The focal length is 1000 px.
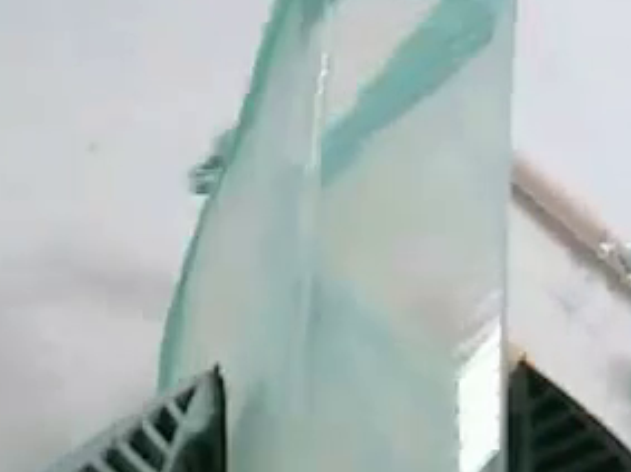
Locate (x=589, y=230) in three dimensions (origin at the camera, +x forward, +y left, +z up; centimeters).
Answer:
(34.5, -9.3, 0.2)

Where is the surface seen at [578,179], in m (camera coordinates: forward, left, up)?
(0.359, -0.093, 0.020)

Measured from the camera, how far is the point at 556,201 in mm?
351

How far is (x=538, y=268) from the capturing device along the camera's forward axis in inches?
13.19

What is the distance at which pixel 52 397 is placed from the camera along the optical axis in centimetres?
28.6

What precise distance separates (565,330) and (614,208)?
56 millimetres

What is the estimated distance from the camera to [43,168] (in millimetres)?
337

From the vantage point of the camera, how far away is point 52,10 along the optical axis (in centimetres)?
38.7

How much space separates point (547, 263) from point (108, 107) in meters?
0.162

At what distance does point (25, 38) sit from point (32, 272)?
0.357 ft

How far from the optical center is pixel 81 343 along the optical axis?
0.297 metres

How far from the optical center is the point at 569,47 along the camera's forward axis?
40.4 centimetres

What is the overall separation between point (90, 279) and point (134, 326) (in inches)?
0.88

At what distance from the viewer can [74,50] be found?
37.4cm
